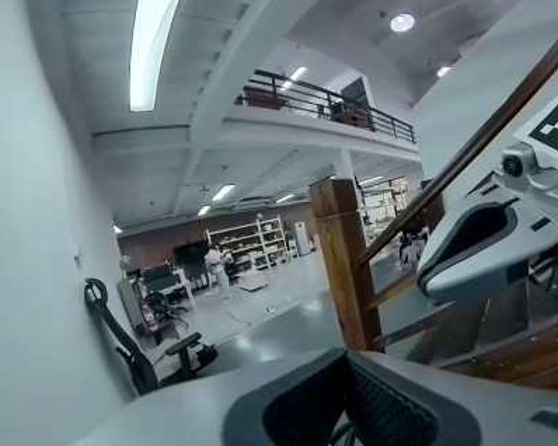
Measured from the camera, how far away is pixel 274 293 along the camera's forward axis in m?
4.524

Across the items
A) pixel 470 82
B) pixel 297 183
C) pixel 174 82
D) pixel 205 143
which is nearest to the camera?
pixel 470 82

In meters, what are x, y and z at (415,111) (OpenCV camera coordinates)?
(1.302, -1.202, 1.755)

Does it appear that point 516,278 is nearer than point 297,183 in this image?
Yes

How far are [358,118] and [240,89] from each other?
393.9 centimetres

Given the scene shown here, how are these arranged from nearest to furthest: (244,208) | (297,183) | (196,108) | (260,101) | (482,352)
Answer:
(482,352) → (196,108) → (260,101) → (297,183) → (244,208)

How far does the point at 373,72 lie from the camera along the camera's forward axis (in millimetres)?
5003

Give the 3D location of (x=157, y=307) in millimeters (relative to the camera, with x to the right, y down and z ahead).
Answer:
(-1471, 936, 2361)

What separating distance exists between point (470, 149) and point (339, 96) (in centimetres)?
467.0

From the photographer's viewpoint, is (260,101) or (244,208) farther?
(244,208)

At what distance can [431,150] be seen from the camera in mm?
1656

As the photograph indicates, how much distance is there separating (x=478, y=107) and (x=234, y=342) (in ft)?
11.551

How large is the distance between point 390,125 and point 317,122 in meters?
3.230

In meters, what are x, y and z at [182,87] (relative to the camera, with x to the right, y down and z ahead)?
(-0.941, -1.241, 1.857)

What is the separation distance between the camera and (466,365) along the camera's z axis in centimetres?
53.8

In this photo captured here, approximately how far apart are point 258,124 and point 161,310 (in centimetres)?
262.9

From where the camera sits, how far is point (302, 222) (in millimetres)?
6520

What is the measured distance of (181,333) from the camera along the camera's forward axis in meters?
2.833

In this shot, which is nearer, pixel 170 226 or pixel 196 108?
pixel 196 108

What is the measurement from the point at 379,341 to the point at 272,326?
1.995m

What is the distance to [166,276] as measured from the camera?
15.506 ft

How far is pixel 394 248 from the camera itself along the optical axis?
4.412 metres

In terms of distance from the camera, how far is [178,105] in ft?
6.937
